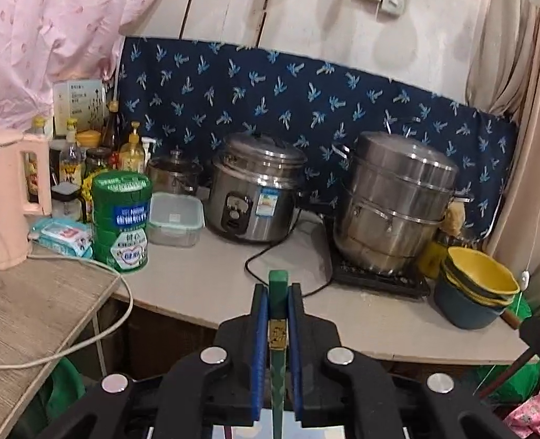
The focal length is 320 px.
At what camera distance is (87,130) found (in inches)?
35.78

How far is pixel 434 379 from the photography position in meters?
0.07

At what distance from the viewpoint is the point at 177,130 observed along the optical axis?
107.1cm

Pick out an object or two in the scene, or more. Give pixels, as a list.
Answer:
- green chopstick [277,393]

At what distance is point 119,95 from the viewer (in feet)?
3.32

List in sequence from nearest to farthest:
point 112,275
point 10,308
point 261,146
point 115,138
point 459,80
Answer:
point 10,308, point 112,275, point 261,146, point 115,138, point 459,80

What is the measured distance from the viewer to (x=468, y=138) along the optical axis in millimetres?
942

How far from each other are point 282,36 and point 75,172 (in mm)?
799

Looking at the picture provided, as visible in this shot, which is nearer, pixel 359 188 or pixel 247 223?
pixel 359 188

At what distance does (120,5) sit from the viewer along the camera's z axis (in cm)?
74.3

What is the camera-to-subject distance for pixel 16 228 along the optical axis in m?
0.47

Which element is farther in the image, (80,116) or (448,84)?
(448,84)

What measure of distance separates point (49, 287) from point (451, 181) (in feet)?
2.91

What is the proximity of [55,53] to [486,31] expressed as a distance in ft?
4.76

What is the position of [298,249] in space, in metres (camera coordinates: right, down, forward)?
(0.081, 0.085, 0.901)

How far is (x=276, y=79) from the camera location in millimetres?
945

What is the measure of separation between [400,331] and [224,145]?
0.63 metres

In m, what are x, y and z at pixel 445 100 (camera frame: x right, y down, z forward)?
(0.586, -0.394, 0.917)
